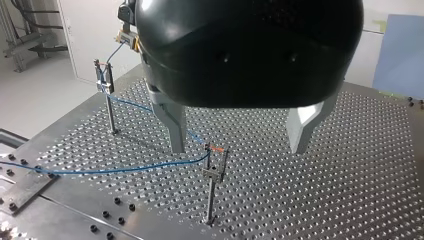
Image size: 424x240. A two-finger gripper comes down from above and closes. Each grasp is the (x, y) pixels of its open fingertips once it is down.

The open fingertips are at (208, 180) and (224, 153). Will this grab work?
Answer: Yes

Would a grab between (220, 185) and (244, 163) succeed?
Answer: No

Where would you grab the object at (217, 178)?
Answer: [[203, 178], [232, 155]]

